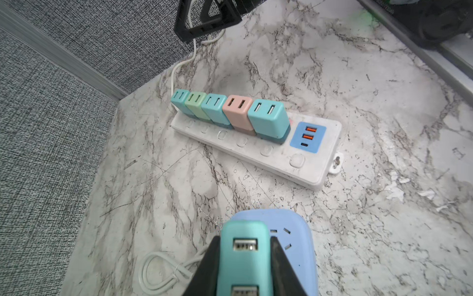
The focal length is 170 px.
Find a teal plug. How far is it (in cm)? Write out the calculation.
Position in the image: (245, 278)
Edge pixels: (219, 258), (270, 258)
Span in pixels = 270 - 219 = 51 px
Real span ≈ 2.1 cm
Depth = focal length × real span / span in pixels = 170 × 2.1 / 51 = 7.0 cm
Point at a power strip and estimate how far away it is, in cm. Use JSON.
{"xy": [304, 167], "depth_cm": 18.5}
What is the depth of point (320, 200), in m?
0.192
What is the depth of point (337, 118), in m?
0.221
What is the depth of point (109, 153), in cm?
42.8
